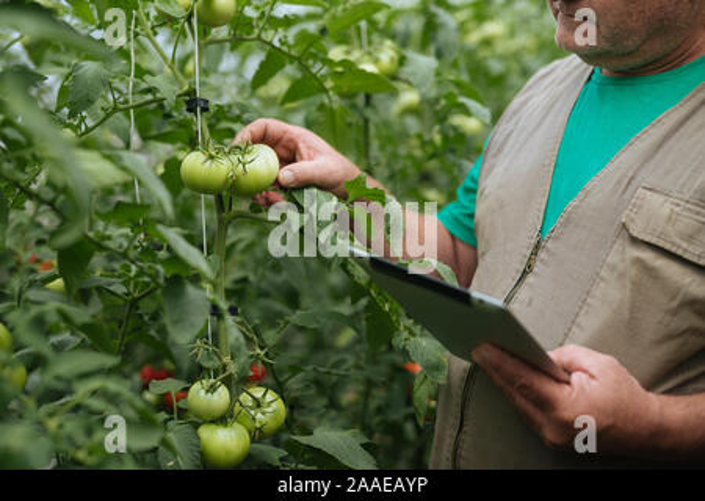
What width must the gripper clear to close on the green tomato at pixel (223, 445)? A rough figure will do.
About 5 cm
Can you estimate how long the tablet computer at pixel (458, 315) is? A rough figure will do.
About 25 cm
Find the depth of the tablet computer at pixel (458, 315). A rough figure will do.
About 100 cm
